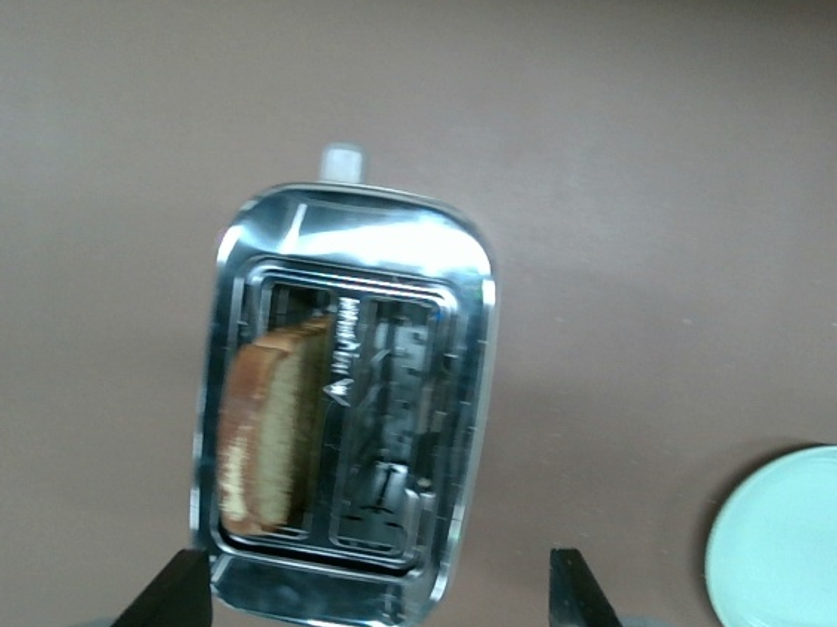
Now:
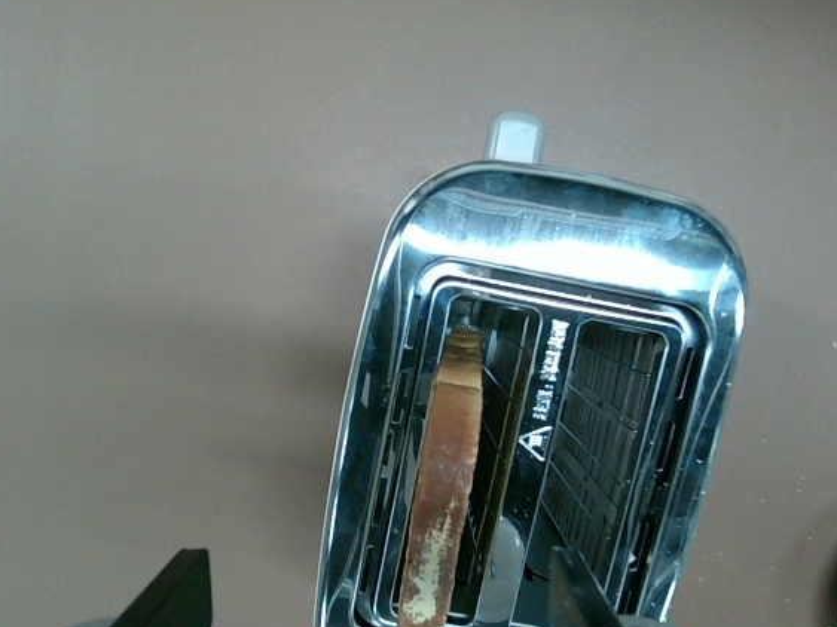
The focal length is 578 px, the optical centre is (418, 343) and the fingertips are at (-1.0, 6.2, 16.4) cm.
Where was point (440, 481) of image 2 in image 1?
[235, 411]
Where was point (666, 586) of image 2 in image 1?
[451, 505]
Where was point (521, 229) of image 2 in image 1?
[314, 231]
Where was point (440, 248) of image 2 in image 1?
[259, 249]
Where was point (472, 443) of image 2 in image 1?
[257, 384]
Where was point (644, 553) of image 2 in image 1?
[431, 478]
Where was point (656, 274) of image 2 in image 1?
[415, 258]
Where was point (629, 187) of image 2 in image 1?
[392, 195]
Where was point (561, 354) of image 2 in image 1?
[353, 323]
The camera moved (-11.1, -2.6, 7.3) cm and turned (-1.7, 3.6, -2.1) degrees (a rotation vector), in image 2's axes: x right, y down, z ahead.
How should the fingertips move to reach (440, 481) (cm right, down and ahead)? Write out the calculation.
Same point in image 1: (235, 411)
Lens distortion: small
Without the rotation = (235, 411) rotated by (1.7, -3.6, 2.1) degrees = (193, 387)
Disparity in x = 193 − 440 = -247 px
Pixels from centre = 193 − 418 = -225 px
Depth = (focal length × move right − pixels from centre × move ahead) / disparity = (578 × (-11.1) − (-225) × 7.3) / (-247) = (-6415.8 − (-1642.5)) / (-247) = -4773.3 / (-247) = 19.3 cm
Right of the camera = (x − centre x) × depth / focal length = (440 − 418) × 19.3 / 578 = 0.7 cm
Down from the camera = (y − centre y) × depth / focal length = (481 − 343) × 19.3 / 578 = 4.6 cm
Offset = (right, down, depth) − fingertips = (0.7, 4.6, 19.3) − (-1.0, 6.2, 16.4) = (1.7, -1.6, 2.9) cm
If I closed now, would that point be between the fingertips? no
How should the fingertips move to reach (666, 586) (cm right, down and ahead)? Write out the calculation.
Same point in image 1: (451, 505)
Lens distortion: small
Without the rotation = (451, 505) rotated by (1.7, -3.6, 2.1) degrees = (409, 487)
Disparity in x = 409 − 666 = -257 px
Pixels from centre = 409 − 418 = -9 px
Depth = (focal length × move right − pixels from centre × move ahead) / disparity = (578 × (-11.1) − (-9) × 7.3) / (-257) = (-6415.8 − (-65.7)) / (-257) = -6350.1 / (-257) = 24.7 cm
Right of the camera ≈ 10.7 cm
Down from the camera ≈ 10.5 cm
Offset = (right, down, depth) − fingertips = (10.7, 10.5, 24.7) − (-1.0, 6.2, 16.4) = (11.7, 4.3, 8.3) cm
If I closed now, would that point be between the fingertips? no
